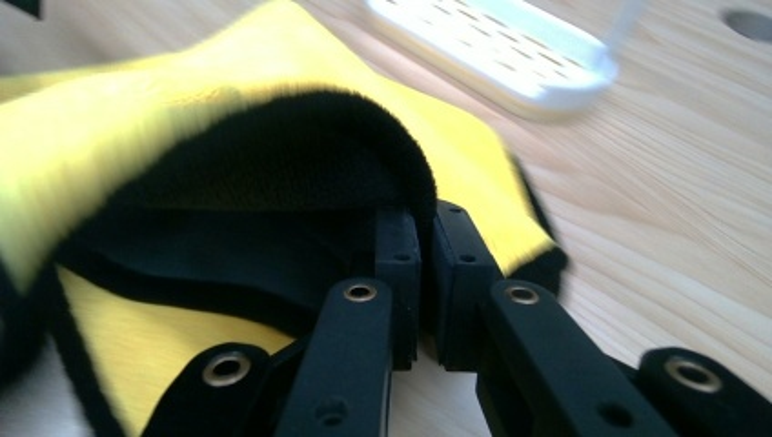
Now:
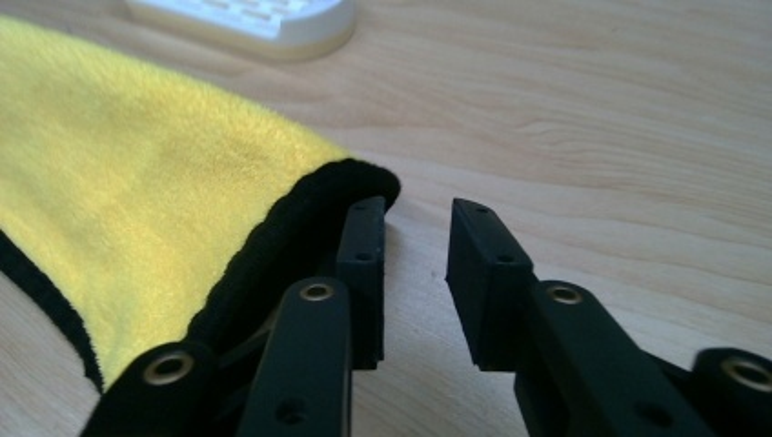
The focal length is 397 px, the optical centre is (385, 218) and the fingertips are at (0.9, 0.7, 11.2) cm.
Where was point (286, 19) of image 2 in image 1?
[544, 84]
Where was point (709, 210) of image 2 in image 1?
out of view
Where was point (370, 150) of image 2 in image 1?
[618, 242]
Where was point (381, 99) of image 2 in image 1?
[627, 189]
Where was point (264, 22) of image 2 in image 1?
[511, 74]
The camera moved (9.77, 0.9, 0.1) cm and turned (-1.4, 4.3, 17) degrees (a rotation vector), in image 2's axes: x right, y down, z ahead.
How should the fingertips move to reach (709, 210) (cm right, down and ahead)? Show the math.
In image 1: out of view, so can't triangulate
Depth ≈ 15.6 cm
Right of the camera ≈ 12.9 cm
Down from the camera ≈ -0.3 cm
Offset = (right, down, depth) - fingertips = (12.9, -0.3, 15.6) - (0.9, 0.7, 11.2) = (12.0, -1.0, 4.4) cm
Is that point where the fingertips would close? no
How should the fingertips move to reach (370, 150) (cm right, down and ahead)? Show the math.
In image 1: (618, 242)
Lens distortion: small
With the camera's turn undone = (618, 242) rotated by (1.4, -4.3, -17) degrees = (576, 169)
Parallax in x = 576 - 370 = 206 px
Pixels from centre = 576 - 385 = 191 px
Depth = (focal length × move right - pixels from centre × move ahead) / parallax = (397 × 9.77 - 191 × 0.1) / 206 = (3878.69 - 19.1) / 206 = 3859.59 / 206 = 18.7 cm
Right of the camera = (x - centre x) × depth / focal length = (370 - 385) × 18.7 / 397 = -0.7 cm
Down from the camera = (y - centre y) × depth / focal length = (150 - 218) × 18.7 / 397 = -3.2 cm
Offset = (right, down, depth) - fingertips = (-0.7, -3.2, 18.7) - (0.9, 0.7, 11.2) = (-1.6, -3.9, 7.5) cm
Is that point where the fingertips would close? no
